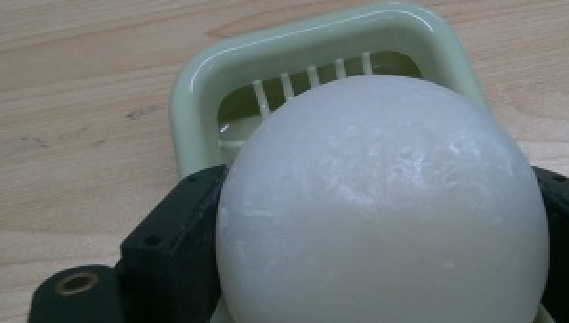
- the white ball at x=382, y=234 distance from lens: 66 mm
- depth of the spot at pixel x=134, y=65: 159 mm
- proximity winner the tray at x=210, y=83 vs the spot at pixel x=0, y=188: the tray at x=210, y=83
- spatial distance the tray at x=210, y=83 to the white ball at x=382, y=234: 74 mm
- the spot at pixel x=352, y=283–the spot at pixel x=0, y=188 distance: 136 mm
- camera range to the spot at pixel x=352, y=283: 67 mm
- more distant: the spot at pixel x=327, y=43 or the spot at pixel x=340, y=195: the spot at pixel x=327, y=43
